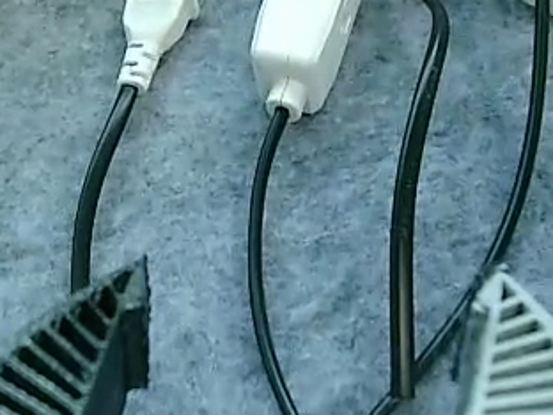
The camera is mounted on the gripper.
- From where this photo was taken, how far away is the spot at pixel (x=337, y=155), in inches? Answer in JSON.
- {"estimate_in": 8.6}
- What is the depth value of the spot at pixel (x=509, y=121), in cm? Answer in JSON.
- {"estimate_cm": 21.6}
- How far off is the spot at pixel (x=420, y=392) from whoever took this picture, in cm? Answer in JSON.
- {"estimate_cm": 18.4}
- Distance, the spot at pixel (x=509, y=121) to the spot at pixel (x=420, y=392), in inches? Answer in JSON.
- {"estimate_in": 3.0}
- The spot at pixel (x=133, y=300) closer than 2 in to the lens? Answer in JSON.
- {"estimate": false}
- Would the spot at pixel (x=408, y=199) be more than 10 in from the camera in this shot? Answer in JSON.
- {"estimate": false}
